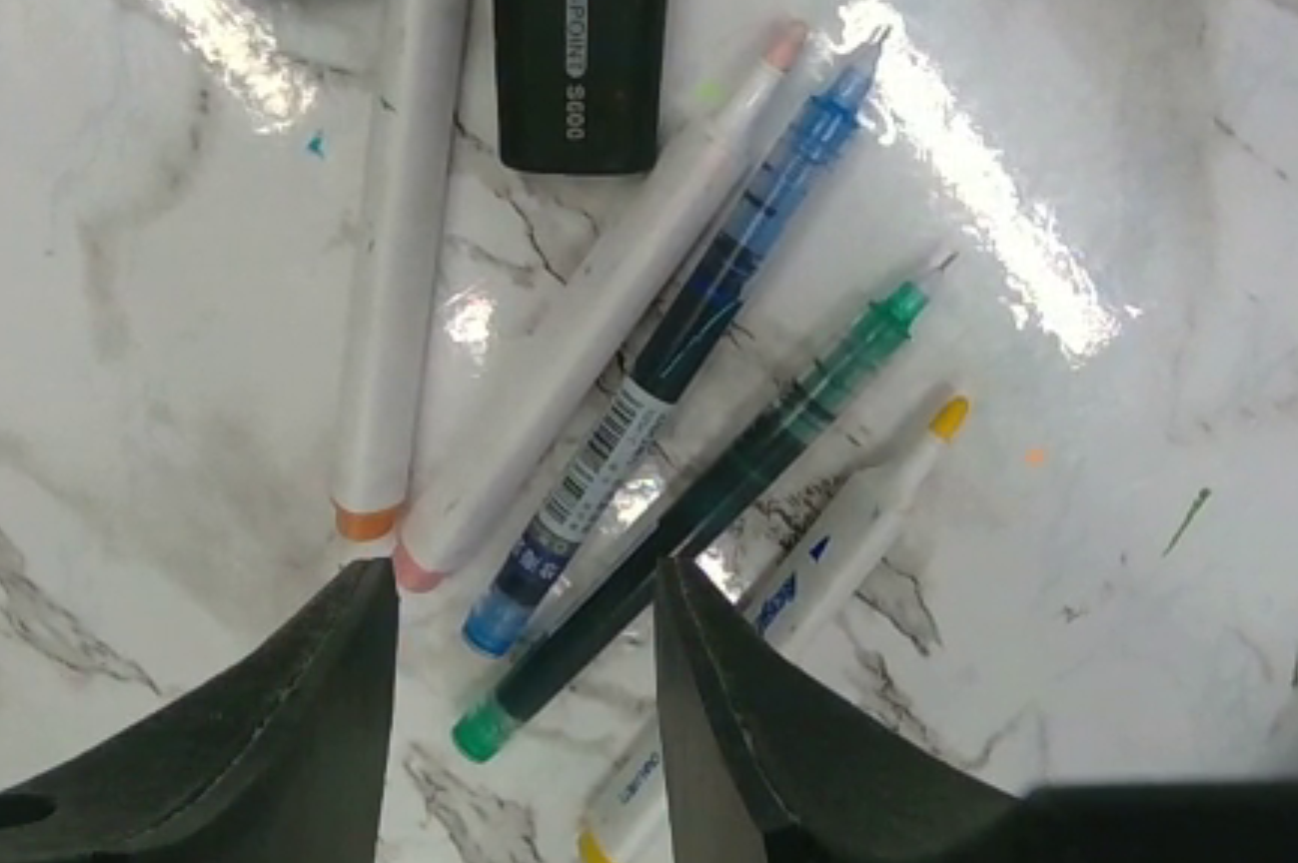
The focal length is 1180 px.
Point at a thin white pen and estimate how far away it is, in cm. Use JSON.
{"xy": [415, 112], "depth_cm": 17.8}
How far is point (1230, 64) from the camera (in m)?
0.175
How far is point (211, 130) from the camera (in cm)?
19.2
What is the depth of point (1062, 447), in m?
0.197
